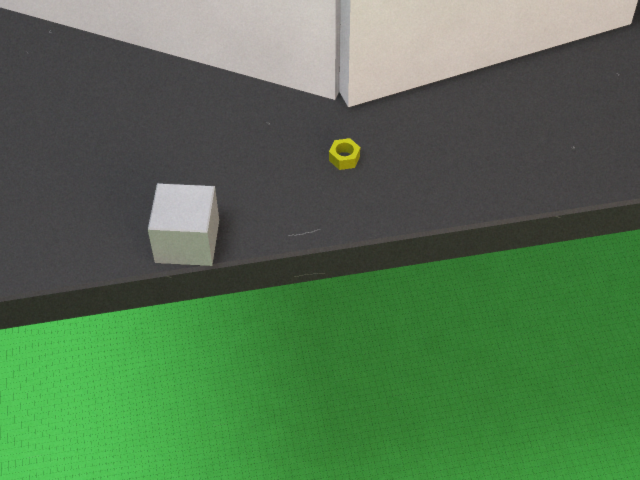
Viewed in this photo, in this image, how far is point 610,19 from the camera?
700mm

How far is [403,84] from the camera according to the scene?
67.2 cm

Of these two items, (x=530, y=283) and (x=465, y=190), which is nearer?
(x=465, y=190)

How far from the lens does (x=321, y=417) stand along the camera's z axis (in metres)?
1.586

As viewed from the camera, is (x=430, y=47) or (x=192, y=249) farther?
(x=430, y=47)

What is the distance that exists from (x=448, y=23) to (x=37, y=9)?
0.269m

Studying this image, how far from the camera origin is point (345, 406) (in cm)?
159.7

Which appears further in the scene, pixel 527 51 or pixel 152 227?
pixel 527 51

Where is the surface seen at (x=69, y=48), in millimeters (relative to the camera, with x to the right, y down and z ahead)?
(-160, -123, 705)

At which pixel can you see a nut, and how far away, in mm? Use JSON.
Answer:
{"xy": [347, 148], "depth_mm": 647}

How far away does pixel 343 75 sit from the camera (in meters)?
0.657

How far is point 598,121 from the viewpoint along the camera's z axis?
66.4 cm

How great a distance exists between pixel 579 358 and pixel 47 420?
0.786 meters

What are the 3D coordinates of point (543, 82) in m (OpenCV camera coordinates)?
(0.139, -0.098, 0.684)

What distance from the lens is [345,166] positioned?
640 millimetres

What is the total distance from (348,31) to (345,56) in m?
0.023

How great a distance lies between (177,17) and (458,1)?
17.1cm

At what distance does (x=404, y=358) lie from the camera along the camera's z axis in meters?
1.645
